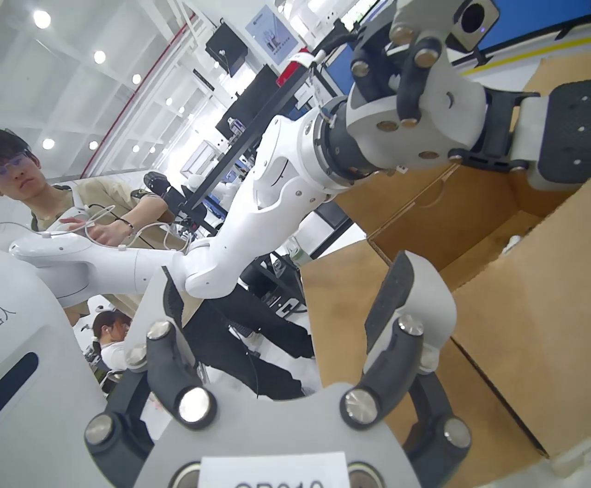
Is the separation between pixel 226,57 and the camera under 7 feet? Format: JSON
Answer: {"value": false}
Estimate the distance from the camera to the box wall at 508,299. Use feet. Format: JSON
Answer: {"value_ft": 0.5}
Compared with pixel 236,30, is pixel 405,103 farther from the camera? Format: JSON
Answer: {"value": false}
